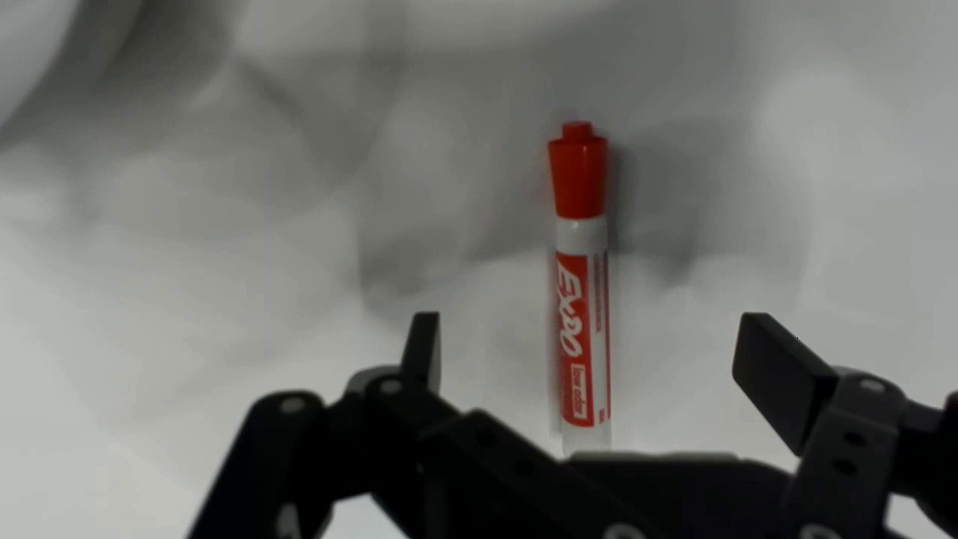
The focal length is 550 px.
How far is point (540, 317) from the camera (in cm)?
20.0
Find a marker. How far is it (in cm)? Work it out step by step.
Location: (577, 150)
Opposite edges: (555, 289), (608, 287)
Apparent span = √((608 - 555)² + (289 - 287)²) = 53 px
True span ≈ 1.7 cm
Distance = focal length × true span / apparent span = 550 × 1.7 / 53 = 17.6 cm
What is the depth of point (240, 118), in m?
0.172
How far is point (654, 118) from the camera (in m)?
0.176
